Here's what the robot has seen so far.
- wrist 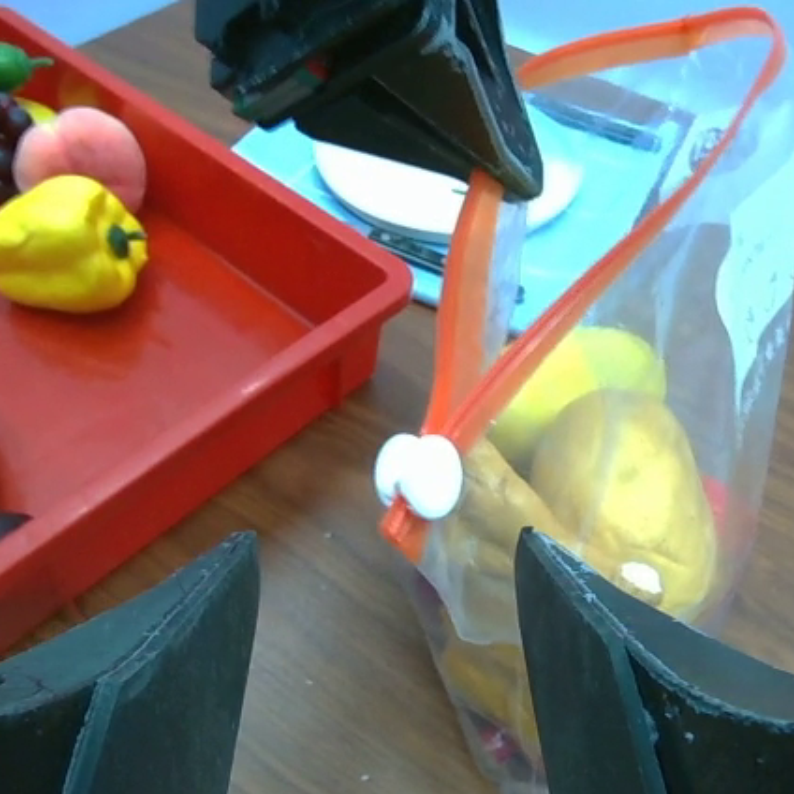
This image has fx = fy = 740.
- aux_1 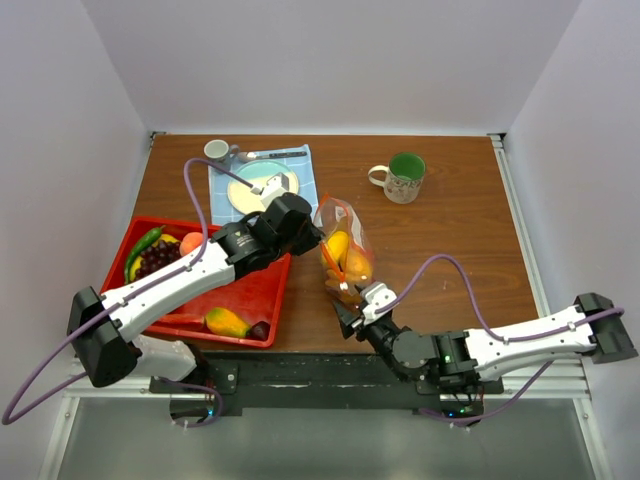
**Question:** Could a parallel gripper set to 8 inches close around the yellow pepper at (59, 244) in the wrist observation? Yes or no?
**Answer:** yes

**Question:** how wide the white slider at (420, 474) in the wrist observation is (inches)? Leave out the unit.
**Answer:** 0.6

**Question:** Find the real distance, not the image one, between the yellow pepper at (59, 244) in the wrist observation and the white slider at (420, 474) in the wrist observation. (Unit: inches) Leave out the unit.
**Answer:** 14.3

